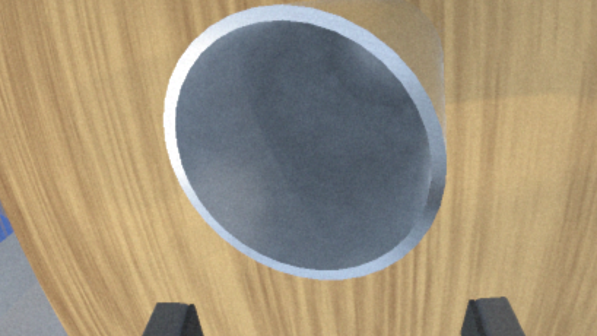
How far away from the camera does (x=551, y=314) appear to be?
0.199 meters

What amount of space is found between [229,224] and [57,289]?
13.01 inches

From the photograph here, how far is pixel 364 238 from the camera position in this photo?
11.6 centimetres

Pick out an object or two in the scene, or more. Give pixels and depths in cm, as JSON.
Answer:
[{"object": "cup", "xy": [314, 132], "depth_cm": 15.9}]

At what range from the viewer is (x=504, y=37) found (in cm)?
15.5

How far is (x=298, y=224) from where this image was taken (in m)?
0.128

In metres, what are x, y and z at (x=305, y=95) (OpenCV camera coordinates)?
(0.002, -0.025, 0.164)

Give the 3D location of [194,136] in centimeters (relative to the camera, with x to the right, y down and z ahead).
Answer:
(-2.6, -0.8, 11.7)

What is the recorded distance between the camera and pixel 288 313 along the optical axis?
0.871 ft

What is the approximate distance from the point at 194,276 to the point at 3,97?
0.592ft

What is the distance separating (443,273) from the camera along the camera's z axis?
212 millimetres

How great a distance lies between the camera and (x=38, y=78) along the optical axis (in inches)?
10.02

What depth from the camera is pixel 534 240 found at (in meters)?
0.186
